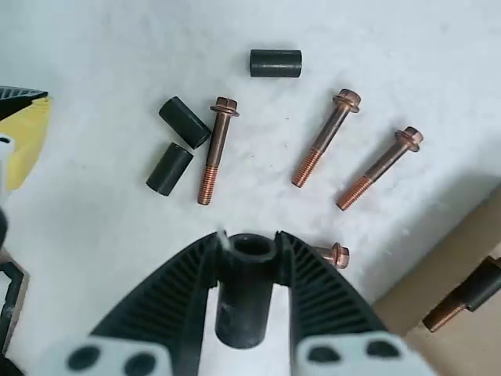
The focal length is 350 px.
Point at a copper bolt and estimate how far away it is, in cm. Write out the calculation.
Location: (347, 101)
Edge pixels: (295, 172), (354, 92)
Apparent size = sqrt((354 - 295)^2 + (172 - 92)^2) = 99 px
Physical size ≈ 6.9 cm
Depth = focal length * physical size / apparent size = 350 * 6.9 / 99 = 24.4 cm
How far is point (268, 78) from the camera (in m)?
0.253
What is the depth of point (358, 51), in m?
0.256
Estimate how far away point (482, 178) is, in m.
0.271
